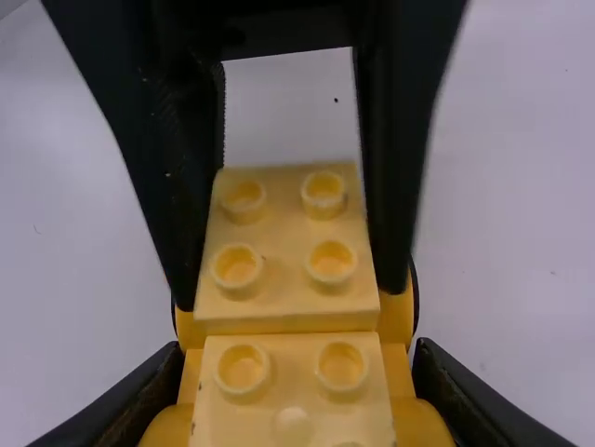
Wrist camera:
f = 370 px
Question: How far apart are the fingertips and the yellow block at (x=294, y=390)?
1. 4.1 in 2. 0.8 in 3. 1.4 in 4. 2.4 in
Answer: 3.

